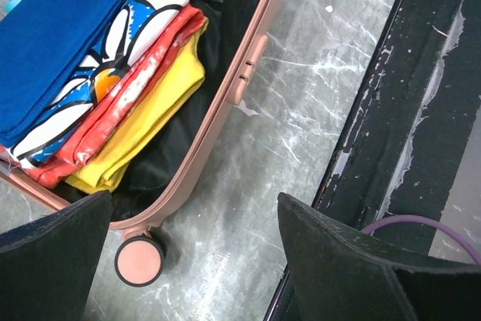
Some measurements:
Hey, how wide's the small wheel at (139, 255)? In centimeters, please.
5.3 cm
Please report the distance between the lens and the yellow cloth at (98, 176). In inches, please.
12.7 in
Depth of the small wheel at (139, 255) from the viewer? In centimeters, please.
31.6 cm
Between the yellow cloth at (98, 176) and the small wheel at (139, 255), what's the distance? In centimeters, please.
9.9 cm
